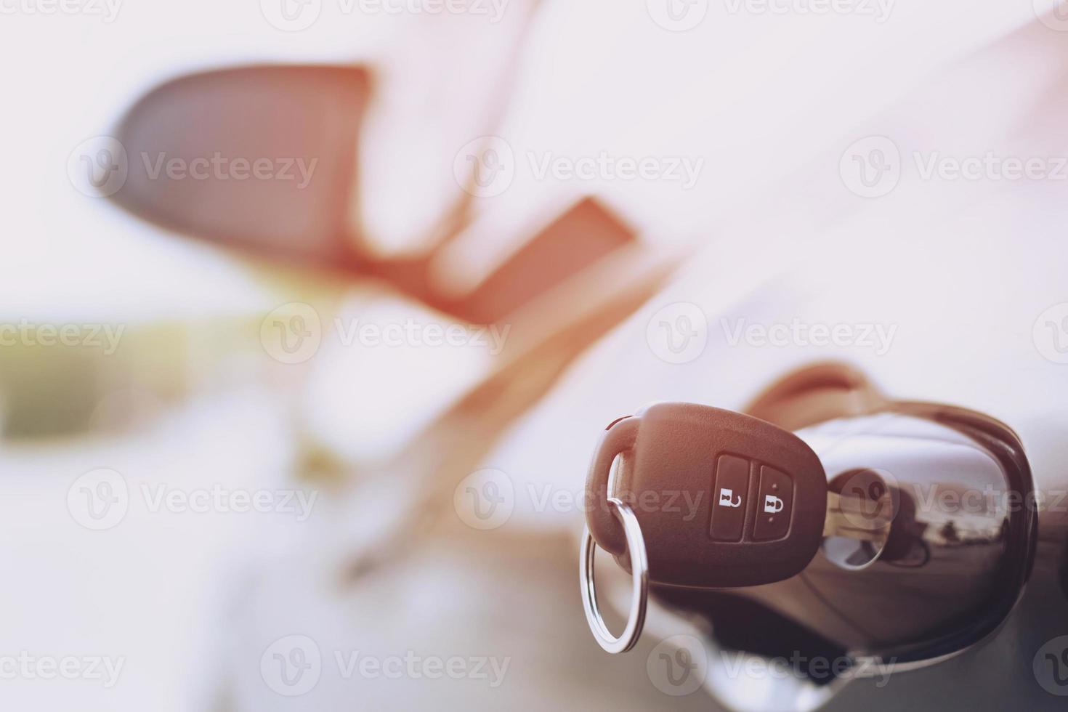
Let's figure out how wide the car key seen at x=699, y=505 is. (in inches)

Close to 1.5 in.

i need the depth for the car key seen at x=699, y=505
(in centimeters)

It's about 16.9 cm away.

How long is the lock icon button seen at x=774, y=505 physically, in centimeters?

around 1.4 cm

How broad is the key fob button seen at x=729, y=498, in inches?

I'd estimate 0.3 in.

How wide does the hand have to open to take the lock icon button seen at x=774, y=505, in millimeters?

About 7 mm, judging by the image.

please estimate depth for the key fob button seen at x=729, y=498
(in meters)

I'd say 0.171 m.

